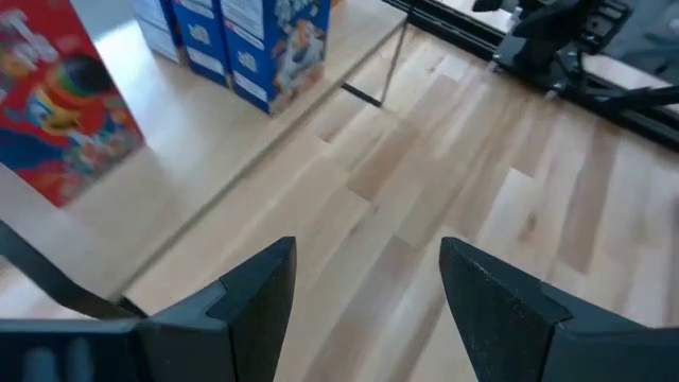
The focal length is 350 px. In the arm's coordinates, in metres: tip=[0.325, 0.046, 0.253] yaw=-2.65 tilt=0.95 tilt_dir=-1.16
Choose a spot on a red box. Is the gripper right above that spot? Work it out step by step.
Red box: at (69, 131)
Spot straight below the gripper: (323, 370)
Error right in the image ≈ -0.165 m
Error up in the image ≈ 0.097 m
Image right, in the arm's axes = (cos(yaw), sin(yaw)) = (cos(-2.65), sin(-2.65)) = (-0.882, -0.472)
Image up, in the arm's axes = (-sin(yaw), cos(yaw)) = (0.472, -0.882)
Move = error right * image right + error up * image up = -0.165 * (-0.882, -0.472) + 0.097 * (0.472, -0.882) = (0.191, -0.008) m
Goal = tip + move = (0.325, 0.046) + (0.191, -0.008) = (0.516, 0.038) m
Length of the move = sqrt(0.191^2 + (-0.008)^2) = 0.191 m
Lined up (within 0.02 m)? 0.191 >= 0.02, so no
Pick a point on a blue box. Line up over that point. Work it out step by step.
Blue box: at (277, 28)
Spot straight below the gripper: (323, 370)
Error right in the image ≈ -0.050 m
Error up in the image ≈ 0.171 m
Image right, in the arm's axes = (cos(yaw), sin(yaw)) = (cos(-2.65), sin(-2.65)) = (-0.882, -0.472)
Image up, in the arm's axes = (-sin(yaw), cos(yaw)) = (0.472, -0.882)
Move = error right * image right + error up * image up = -0.050 * (-0.882, -0.472) + 0.171 * (0.472, -0.882) = (0.125, -0.127) m
Goal = tip + move = (0.325, 0.046) + (0.125, -0.127) = (0.450, -0.081) m
Length of the move = sqrt(0.125^2 + (-0.127)^2) = 0.178 m
Lined up before the move (within 0.02 m)? 0.178 >= 0.02, so no
